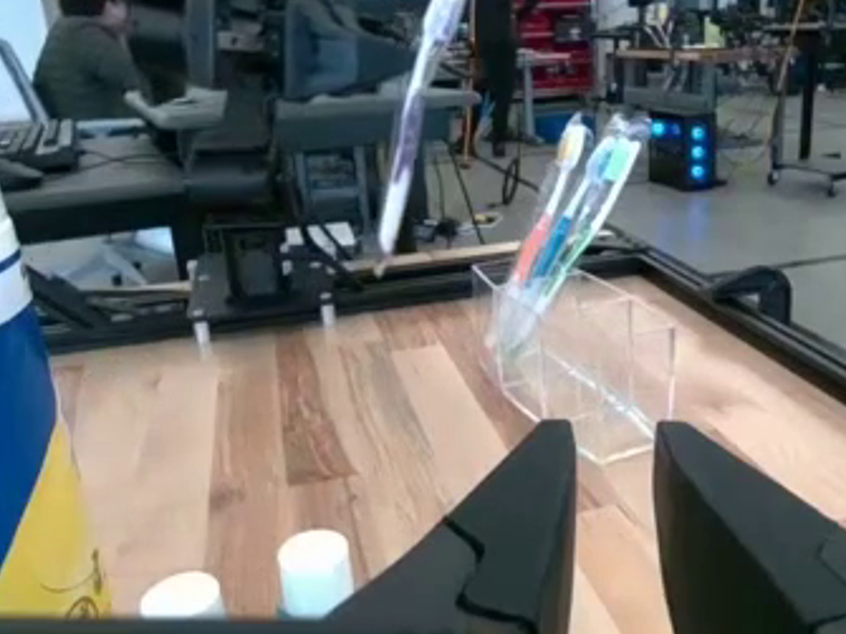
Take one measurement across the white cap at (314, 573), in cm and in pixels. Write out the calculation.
Physical span ≈ 2.1 cm
Endpoints: (282, 577), (350, 570)
Span in pixels = √((350 − 282)² + (577 − 570)²) = 68 px
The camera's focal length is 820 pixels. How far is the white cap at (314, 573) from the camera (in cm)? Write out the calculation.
Distance from the camera = focal length × physical span / span in pixels = 820 × 2.1 / 68 = 25.3 cm
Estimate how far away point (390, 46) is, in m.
0.500
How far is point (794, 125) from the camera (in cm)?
561.5
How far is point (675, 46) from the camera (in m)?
5.055
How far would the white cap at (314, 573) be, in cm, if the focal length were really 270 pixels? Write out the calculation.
Distance from the camera = focal length × physical span / span in pixels = 270 × 2.1 / 68 = 8.3 cm
